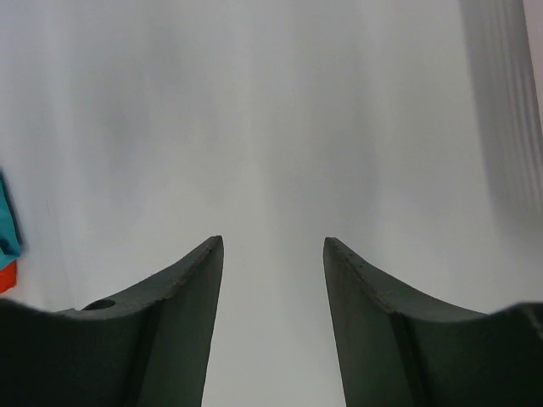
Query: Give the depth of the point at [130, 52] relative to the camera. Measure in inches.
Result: ~17.7 in
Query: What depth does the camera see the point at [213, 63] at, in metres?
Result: ~0.395 m
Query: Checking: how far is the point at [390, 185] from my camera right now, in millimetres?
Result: ~322 mm
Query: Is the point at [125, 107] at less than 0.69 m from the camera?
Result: yes
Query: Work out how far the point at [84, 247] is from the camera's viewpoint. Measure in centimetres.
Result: ~52.7 cm
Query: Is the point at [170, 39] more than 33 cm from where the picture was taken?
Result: yes
